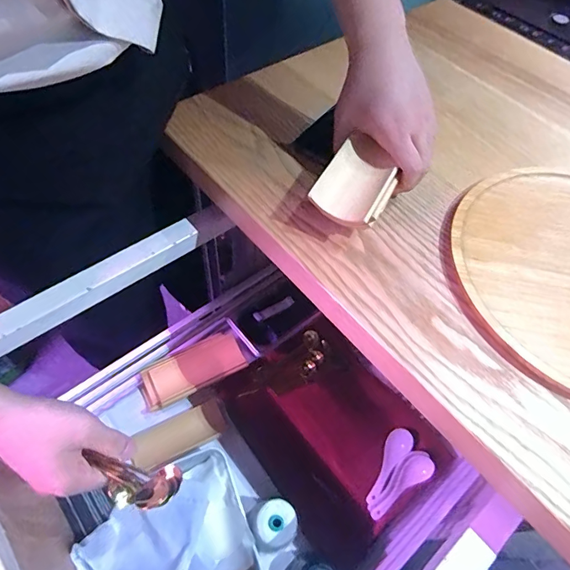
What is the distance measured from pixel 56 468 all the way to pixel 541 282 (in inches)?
19.02

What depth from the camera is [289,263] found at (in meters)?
0.433

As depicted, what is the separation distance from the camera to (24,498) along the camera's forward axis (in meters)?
0.560

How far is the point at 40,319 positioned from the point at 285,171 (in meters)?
0.319

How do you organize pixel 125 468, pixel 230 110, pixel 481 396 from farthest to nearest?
pixel 230 110 → pixel 125 468 → pixel 481 396

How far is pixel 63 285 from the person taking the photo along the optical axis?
0.462 metres

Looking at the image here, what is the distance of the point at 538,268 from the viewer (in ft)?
1.412

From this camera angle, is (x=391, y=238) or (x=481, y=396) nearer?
(x=481, y=396)

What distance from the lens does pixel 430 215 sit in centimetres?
46.5

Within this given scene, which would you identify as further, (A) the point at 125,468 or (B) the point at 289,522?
(B) the point at 289,522

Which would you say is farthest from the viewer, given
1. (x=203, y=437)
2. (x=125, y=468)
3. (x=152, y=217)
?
(x=203, y=437)

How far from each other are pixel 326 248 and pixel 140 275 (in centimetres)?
24.1

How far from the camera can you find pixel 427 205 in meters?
0.473

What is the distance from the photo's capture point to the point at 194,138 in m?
0.503

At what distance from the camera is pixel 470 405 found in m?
0.352

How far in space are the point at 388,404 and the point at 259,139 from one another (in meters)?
0.518

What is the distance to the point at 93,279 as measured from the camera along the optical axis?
0.476 m

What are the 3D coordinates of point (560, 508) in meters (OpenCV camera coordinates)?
(0.206, 0.167, 0.313)

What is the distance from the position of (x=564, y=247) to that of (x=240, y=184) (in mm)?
357

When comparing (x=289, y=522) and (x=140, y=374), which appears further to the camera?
(x=140, y=374)

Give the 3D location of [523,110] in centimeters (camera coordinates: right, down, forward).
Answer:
(33.5, -24.5, 58.9)

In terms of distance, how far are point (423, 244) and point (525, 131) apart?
0.264m

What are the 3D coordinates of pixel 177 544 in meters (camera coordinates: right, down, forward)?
(-0.144, 0.348, 0.560)
